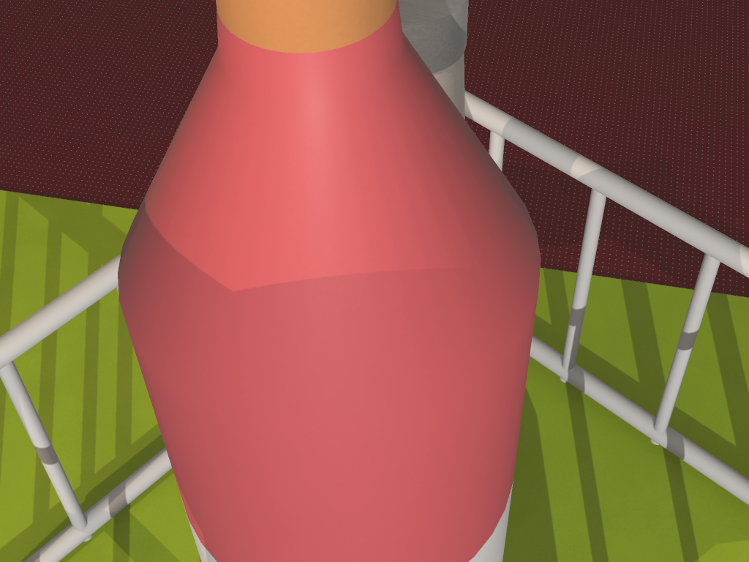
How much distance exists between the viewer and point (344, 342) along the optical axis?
0.192 meters

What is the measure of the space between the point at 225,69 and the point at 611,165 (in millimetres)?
1435

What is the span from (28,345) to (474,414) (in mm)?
192

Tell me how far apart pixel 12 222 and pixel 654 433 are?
337 millimetres

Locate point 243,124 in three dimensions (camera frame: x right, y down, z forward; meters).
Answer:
(-0.022, -0.026, 0.182)

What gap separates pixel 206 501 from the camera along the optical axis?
24.0 cm

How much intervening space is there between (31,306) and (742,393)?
33.3 centimetres

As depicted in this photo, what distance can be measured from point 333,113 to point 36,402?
35.2 cm

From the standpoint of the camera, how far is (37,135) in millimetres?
1639

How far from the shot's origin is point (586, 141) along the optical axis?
159.8cm

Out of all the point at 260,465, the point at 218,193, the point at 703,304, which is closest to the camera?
the point at 218,193

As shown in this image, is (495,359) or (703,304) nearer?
(495,359)

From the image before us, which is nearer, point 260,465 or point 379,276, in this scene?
point 379,276

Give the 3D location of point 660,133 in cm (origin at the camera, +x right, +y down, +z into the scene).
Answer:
(42.3, -21.8, 160.5)

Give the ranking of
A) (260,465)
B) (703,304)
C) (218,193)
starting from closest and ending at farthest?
(218,193)
(260,465)
(703,304)

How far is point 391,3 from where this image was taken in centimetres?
17.5

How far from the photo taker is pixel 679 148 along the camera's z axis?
1582 mm

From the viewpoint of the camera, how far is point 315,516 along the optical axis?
0.223 m

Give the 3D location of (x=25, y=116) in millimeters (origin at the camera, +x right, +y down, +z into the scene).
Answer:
(-535, -252, 1669)

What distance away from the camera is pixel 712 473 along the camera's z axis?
44.6 centimetres

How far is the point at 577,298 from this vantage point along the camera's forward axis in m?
0.443

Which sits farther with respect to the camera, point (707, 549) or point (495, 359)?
point (707, 549)

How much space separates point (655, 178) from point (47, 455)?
1.278 metres
